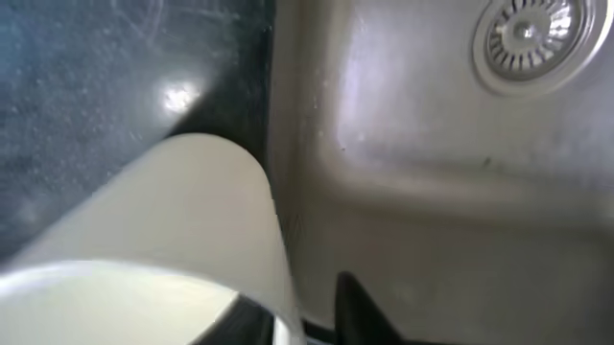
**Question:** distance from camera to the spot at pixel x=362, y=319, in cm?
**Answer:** 6.8

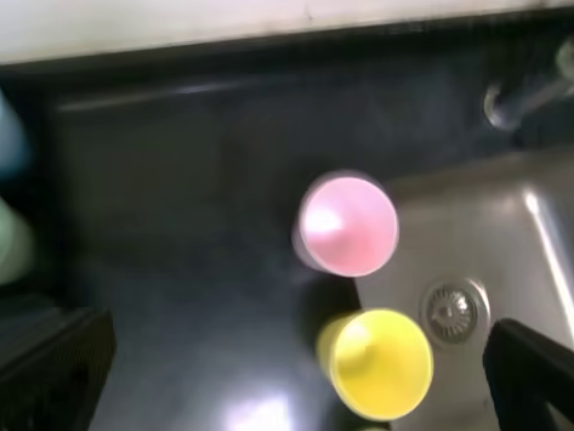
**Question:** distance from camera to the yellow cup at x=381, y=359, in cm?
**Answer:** 32.9

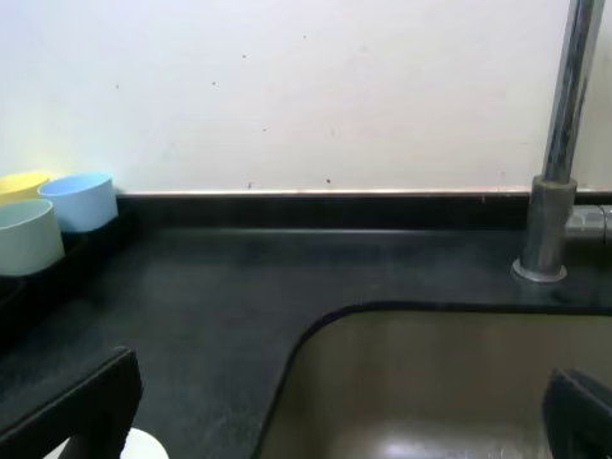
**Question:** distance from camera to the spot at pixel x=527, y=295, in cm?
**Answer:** 35.4

